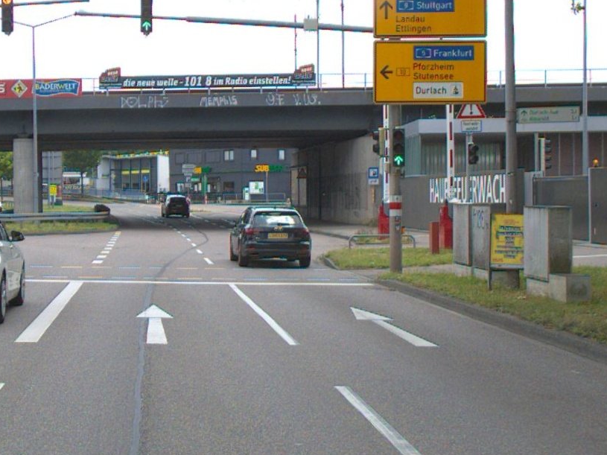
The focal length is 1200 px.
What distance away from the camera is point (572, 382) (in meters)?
10.9

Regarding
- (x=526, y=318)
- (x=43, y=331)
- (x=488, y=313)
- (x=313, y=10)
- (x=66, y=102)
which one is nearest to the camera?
(x=43, y=331)

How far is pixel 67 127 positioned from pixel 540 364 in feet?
193

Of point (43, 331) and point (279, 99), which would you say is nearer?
point (43, 331)

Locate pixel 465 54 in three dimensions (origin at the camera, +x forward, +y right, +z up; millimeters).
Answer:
(27069, 3569, 3662)

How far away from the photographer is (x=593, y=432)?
8597 millimetres

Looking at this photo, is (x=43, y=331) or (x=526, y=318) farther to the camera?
(x=526, y=318)

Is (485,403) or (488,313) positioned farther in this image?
(488,313)

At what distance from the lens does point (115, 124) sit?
225ft

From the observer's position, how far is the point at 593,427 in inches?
345

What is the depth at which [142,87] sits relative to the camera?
66.1m

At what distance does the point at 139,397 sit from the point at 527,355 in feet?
16.1

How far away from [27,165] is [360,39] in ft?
145

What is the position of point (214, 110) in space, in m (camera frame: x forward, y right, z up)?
(68.53, -5.13, 6.38)

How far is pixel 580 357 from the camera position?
12833mm

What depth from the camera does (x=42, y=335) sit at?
538 inches

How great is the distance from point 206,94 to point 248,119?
3299mm

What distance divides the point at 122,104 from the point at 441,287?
1894 inches

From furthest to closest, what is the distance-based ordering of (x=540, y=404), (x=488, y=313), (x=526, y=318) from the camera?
(x=488, y=313)
(x=526, y=318)
(x=540, y=404)

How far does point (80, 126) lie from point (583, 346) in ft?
190

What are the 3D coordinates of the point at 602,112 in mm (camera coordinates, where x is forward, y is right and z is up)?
(68831, 16585, 6107)

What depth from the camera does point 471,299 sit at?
18137 millimetres

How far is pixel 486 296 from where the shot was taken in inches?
750
